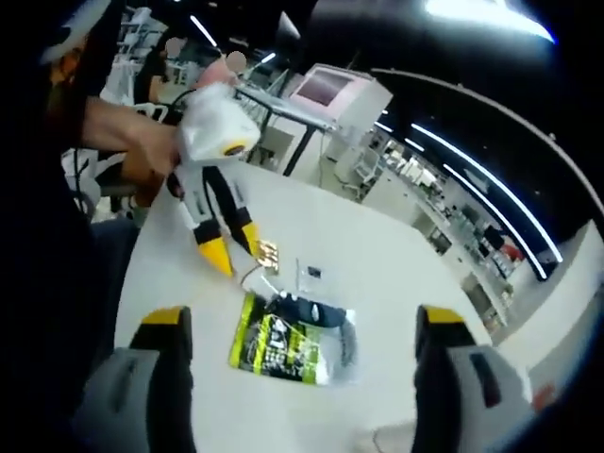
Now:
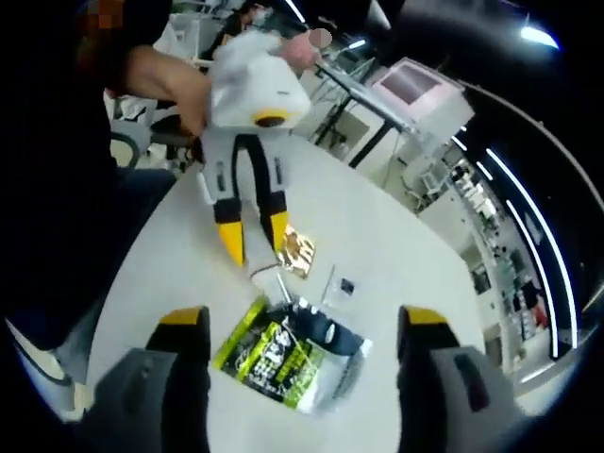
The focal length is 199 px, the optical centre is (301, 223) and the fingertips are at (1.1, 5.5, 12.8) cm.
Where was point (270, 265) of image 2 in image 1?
[252, 269]
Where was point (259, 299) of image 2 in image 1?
[248, 299]
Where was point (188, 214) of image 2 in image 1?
[168, 244]
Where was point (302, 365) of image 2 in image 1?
[304, 344]
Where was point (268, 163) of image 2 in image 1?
[229, 186]
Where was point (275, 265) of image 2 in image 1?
[255, 268]
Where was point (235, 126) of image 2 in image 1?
[206, 159]
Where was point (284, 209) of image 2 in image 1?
[250, 221]
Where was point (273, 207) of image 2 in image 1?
[240, 221]
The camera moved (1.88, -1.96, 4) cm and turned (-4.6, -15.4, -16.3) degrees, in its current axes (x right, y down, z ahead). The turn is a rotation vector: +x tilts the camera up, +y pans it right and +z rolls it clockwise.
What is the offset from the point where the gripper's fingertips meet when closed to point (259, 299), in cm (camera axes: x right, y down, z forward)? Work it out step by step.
In image 1: (248, 299)
Lens distortion: small
Corrected for the turn = (248, 299) rotated by (4.6, 15.4, 16.3) degrees = (287, 269)
Disparity in y = 269 - 299 = -30 px
Pixels from centre = 269 - 223 = 46 px
Depth = (focal length * move down - pixels from centre * move ahead) / disparity = (199 * (-1.96) - 46 * 4) / (-30) = (-390.04 - 184) / (-30) = -574.04 / (-30) = 19.1 cm
Right of the camera: about -4.3 cm
Down from the camera: about 7.8 cm
Offset = (right, down, depth) - fingertips = (-4.3, 7.8, 19.1) - (1.1, 5.5, 12.8) = (-5.4, 2.3, 6.3) cm
Would the fingertips close on that exact spot? no
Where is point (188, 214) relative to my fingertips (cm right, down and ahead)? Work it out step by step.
In image 1: (168, 244)
Lens distortion: too large to triangulate
Depth by eye: about 19.8 cm
Right of the camera: about -12.7 cm
Down from the camera: about -1.0 cm
Offset = (right, down, depth) - fingertips = (-12.7, -1.0, 19.8) - (1.1, 5.5, 12.8) = (-13.8, -6.5, 7.0) cm
Would the fingertips close on that exact spot? no
